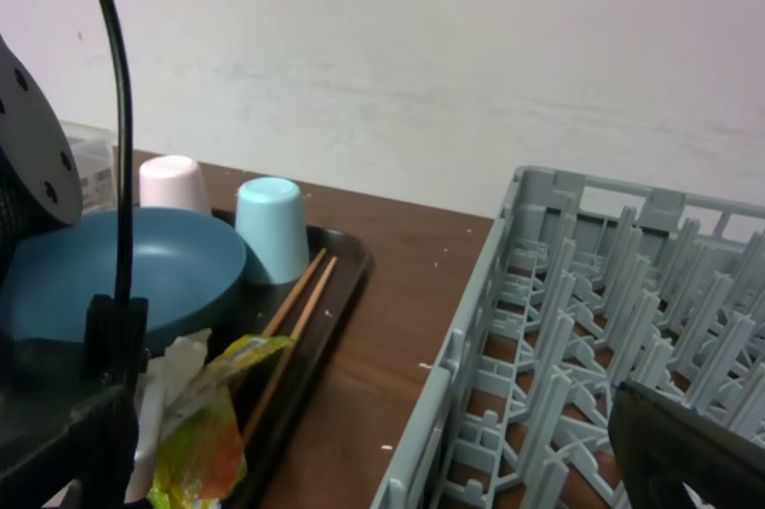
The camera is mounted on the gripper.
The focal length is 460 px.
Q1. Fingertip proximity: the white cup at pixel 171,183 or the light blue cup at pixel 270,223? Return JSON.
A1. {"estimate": "light blue cup"}

